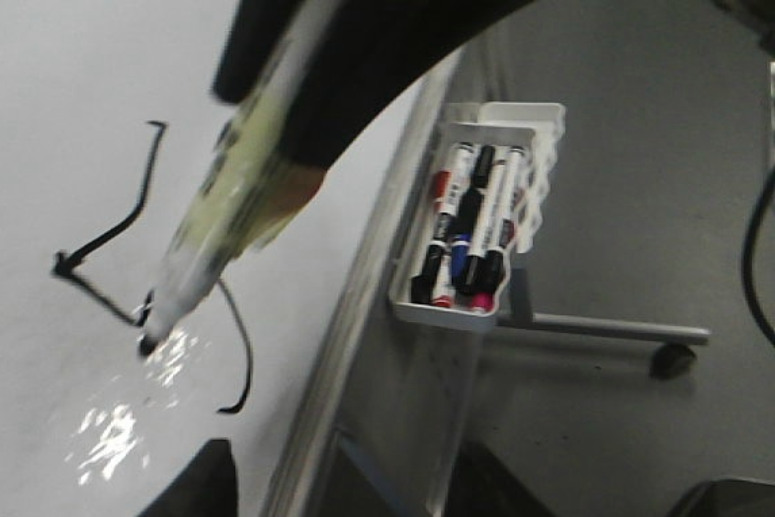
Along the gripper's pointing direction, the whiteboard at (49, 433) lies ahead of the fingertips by 12.9 cm.
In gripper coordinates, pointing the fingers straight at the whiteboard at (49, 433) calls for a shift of 11.1 cm to the left and 6.8 cm down.
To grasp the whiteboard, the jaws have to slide left.
